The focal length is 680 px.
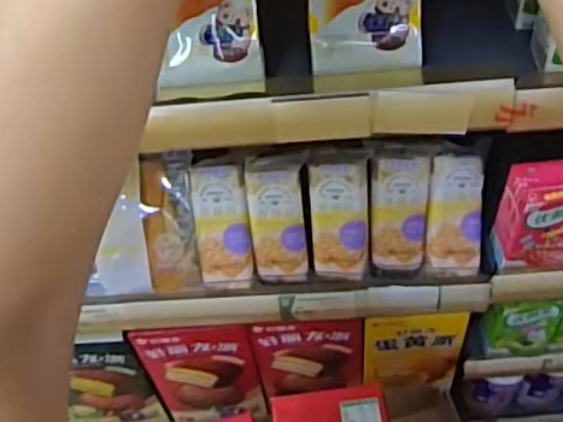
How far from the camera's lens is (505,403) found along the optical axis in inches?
34.17

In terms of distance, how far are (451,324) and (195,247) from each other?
0.276 meters

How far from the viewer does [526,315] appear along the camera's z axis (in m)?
0.674

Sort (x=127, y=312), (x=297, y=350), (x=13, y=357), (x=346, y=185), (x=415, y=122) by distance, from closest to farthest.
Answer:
(x=13, y=357) → (x=415, y=122) → (x=346, y=185) → (x=127, y=312) → (x=297, y=350)

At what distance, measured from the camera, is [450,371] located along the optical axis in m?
0.779

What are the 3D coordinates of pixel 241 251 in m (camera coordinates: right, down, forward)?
(-0.035, 0.036, 0.612)

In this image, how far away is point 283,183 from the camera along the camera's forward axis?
0.578 m

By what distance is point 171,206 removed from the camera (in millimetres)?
604

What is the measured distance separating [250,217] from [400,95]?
18.5cm

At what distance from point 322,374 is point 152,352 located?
0.194 meters

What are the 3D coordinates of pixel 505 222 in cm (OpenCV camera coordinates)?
(18.9, 1.0, 56.9)

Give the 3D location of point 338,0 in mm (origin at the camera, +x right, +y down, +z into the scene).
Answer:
(41, -151, 484)

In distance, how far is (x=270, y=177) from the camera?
575 millimetres

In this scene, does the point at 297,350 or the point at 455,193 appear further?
the point at 297,350

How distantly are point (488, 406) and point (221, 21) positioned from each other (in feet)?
2.068

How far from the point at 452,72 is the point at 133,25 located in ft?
0.986

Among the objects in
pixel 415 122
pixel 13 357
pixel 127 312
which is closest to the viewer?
pixel 13 357

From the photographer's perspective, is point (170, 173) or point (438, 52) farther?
point (170, 173)

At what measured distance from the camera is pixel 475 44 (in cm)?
50.7

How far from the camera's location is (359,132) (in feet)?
1.658

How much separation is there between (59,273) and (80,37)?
3.17 inches

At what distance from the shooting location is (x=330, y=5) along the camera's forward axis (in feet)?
1.586

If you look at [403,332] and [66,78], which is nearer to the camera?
[66,78]
